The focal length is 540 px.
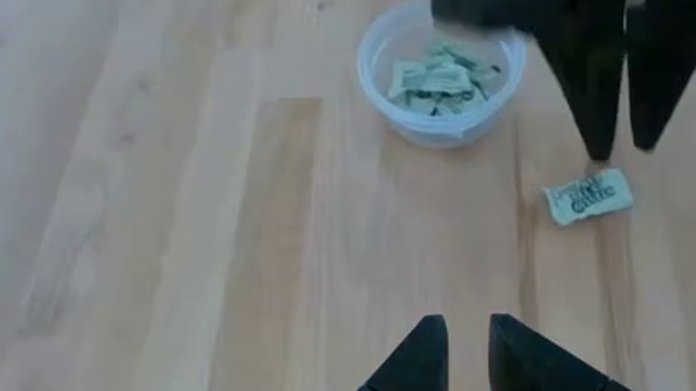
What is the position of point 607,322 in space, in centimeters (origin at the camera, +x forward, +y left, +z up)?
(29.4, -15.3, -7.5)

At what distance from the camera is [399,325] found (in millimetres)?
317

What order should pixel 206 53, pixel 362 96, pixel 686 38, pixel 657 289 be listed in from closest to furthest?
pixel 686 38 < pixel 657 289 < pixel 362 96 < pixel 206 53

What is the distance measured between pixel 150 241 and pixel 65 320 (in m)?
0.072

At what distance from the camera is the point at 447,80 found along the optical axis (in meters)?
0.371

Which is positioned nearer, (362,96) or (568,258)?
(568,258)

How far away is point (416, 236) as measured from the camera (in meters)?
0.344

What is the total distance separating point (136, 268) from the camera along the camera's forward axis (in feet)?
1.216

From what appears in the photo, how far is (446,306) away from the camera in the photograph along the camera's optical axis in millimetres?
317

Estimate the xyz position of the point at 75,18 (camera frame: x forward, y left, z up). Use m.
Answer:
(0.500, 0.231, 0.150)

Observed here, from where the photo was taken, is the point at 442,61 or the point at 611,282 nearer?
the point at 611,282

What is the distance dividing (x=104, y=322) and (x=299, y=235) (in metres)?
0.135

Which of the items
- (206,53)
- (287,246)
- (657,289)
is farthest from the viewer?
(206,53)

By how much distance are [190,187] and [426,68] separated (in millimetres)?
186

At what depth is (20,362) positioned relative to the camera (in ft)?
1.162

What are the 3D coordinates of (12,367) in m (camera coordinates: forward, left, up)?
(0.354, 0.210, -0.109)

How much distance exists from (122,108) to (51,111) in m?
0.058

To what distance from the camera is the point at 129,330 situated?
35.0 cm

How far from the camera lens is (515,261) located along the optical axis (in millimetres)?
323

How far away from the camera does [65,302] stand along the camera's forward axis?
1.209 ft

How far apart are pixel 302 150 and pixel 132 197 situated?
12.4 centimetres

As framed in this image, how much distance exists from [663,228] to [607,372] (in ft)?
0.337

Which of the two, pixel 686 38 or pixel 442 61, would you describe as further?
pixel 442 61
